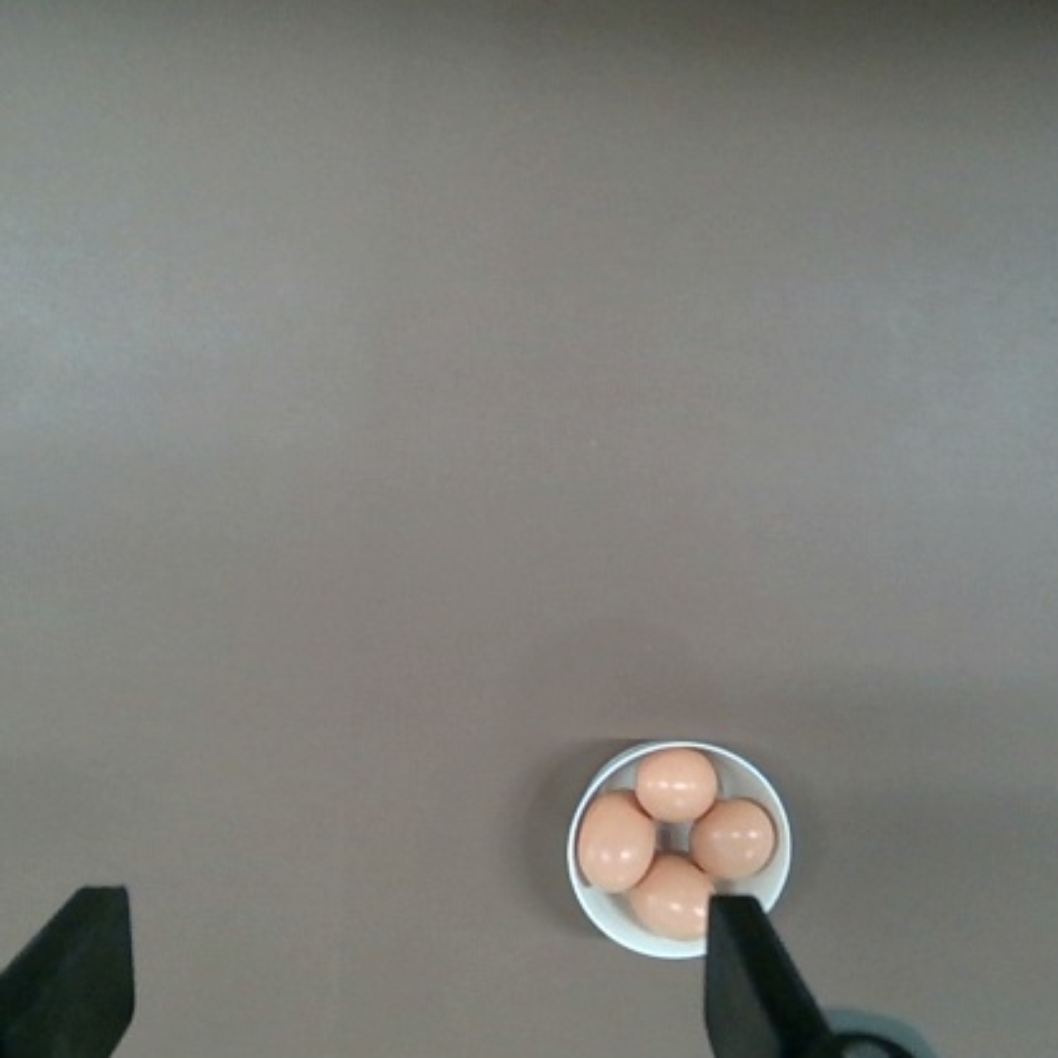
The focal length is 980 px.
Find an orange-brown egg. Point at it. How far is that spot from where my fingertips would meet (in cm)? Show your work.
Where the fingertips would meet: pixel (427, 915), depth ≈ 16.4 cm
Orange-brown egg: pixel (618, 833), depth ≈ 51.4 cm
Ahead = object depth − fingertip depth = 51.4 − 16.4 = 35.0 cm
Right of the fingertips ≈ 7.7 cm
Down from the fingertips ≈ 8.5 cm
Total distance = √(ahead² + right² + down²) = √(35.0² + 7.7² + 8.5²) = 36.8 cm
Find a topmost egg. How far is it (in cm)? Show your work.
Position in the image: (674, 775)
Opposite edges: (636, 784), (717, 784)
Size in pixels = 717 − 636 = 81 px
Actual size ≈ 4.4 cm
Depth = focal length × actual size ÷ size in pixels = 980 × 4.4 ÷ 81 = 53.2 cm
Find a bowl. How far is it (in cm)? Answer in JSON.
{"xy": [742, 780], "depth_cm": 53.1}
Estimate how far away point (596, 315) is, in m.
0.536
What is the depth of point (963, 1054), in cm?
57.8
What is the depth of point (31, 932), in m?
0.560
